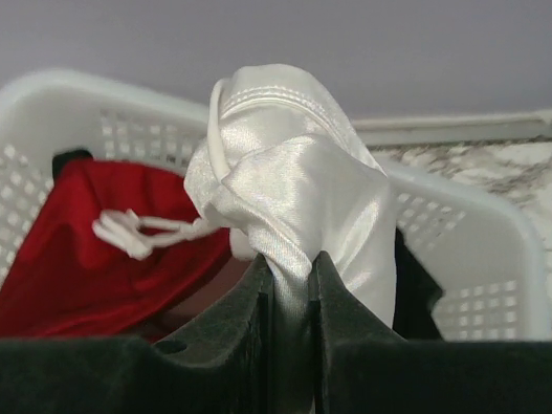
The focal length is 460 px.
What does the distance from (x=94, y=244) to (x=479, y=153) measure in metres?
0.356

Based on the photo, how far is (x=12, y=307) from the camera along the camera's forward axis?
236mm

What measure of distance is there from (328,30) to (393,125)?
150 millimetres

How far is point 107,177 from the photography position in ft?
0.890

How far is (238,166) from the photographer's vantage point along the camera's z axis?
14.2 centimetres

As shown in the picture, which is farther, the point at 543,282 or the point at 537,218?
the point at 537,218

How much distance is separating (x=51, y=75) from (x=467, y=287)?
30.0cm

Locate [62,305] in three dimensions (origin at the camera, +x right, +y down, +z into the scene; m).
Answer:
(-0.105, 0.049, 0.233)

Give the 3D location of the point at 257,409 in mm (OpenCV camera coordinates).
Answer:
(-3, 30, 68)

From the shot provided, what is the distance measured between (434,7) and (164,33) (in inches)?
7.11

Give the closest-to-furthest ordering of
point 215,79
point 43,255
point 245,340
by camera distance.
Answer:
point 245,340 → point 43,255 → point 215,79

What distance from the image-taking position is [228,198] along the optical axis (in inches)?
5.35

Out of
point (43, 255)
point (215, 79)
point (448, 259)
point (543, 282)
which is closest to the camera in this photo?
point (43, 255)

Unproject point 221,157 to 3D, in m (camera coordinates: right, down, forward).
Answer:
(-0.017, -0.016, 0.149)

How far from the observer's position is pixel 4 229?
273 mm

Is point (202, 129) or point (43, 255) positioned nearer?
point (43, 255)

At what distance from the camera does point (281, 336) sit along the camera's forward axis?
104mm

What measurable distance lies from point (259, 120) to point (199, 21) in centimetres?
16.7

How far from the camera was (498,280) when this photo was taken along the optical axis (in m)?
0.295

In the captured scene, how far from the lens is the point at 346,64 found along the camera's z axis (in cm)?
35.0

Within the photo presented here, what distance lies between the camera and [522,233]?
28.4 centimetres

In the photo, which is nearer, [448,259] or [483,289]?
[483,289]

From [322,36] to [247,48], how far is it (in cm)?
5.3
